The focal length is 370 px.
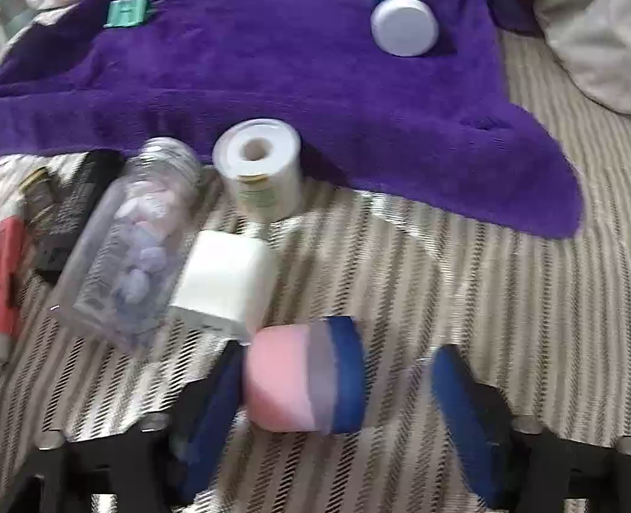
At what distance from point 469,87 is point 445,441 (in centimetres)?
16.1

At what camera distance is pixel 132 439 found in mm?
68

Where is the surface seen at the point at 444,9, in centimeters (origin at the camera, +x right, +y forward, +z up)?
(9.2, 22.0, 18.3)

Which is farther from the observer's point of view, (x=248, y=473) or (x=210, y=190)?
(x=210, y=190)

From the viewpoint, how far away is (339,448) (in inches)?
4.22

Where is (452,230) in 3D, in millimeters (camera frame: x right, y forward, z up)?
(55, 142, 10)

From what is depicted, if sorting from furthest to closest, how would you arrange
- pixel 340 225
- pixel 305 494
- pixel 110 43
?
pixel 110 43 → pixel 340 225 → pixel 305 494

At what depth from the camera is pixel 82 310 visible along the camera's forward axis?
0.098 m

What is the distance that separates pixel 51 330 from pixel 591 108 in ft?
1.087

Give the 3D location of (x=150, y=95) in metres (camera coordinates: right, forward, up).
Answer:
(-0.072, 0.138, 0.068)

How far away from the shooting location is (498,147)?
116 millimetres

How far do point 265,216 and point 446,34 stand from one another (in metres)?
0.185

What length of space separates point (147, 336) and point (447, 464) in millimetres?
112

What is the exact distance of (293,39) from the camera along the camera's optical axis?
20.7cm

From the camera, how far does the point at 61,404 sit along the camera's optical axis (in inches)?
4.46

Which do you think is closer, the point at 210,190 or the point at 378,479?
the point at 378,479

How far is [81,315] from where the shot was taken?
9.8 cm

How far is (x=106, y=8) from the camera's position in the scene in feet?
0.802

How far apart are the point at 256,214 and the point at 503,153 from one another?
0.313 feet

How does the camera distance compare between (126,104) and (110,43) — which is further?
(110,43)

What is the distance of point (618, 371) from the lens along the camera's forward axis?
10.9 cm

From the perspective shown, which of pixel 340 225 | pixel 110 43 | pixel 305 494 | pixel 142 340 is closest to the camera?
pixel 305 494

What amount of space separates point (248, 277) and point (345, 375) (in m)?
0.041
